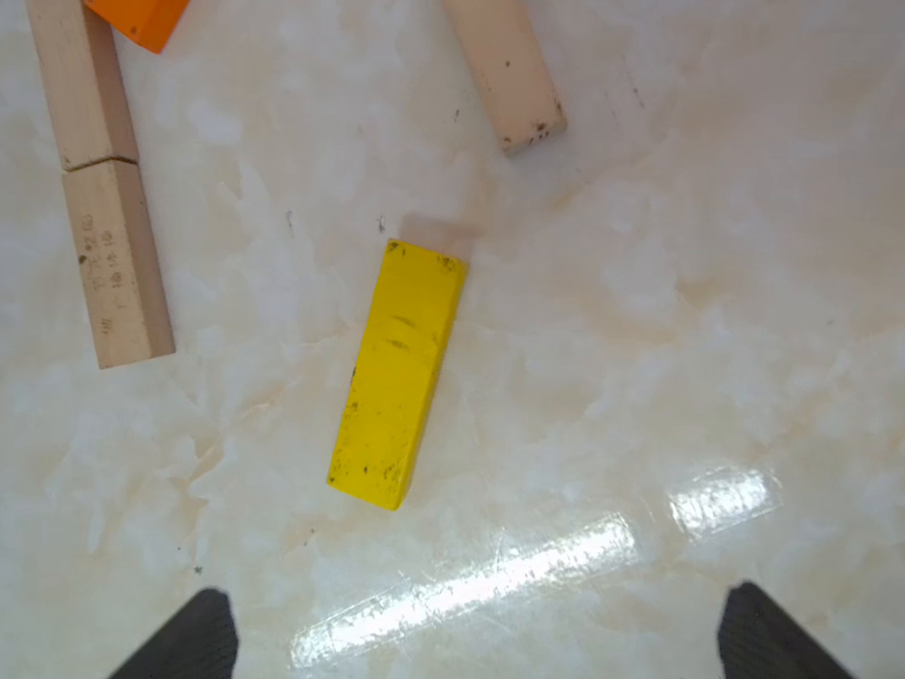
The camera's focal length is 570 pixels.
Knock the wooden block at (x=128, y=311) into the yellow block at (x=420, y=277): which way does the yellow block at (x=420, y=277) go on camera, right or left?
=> Right
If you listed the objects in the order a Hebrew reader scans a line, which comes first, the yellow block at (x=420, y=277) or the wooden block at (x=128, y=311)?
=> The yellow block
